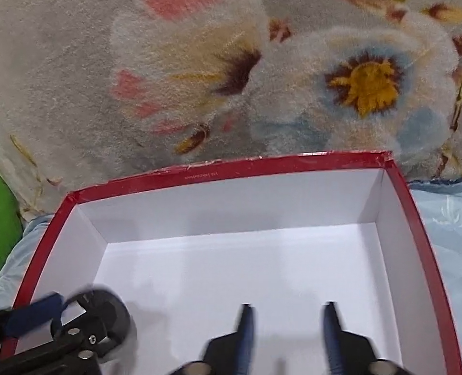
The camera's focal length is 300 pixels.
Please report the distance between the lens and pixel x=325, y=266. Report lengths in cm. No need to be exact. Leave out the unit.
25
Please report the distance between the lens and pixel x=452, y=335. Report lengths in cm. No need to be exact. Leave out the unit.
10
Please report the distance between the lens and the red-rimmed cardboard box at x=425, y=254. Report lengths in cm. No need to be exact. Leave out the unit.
15
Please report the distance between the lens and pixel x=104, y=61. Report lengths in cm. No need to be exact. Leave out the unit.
27
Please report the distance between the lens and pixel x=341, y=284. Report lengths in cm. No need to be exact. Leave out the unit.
23
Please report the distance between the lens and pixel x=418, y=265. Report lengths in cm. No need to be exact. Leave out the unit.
16
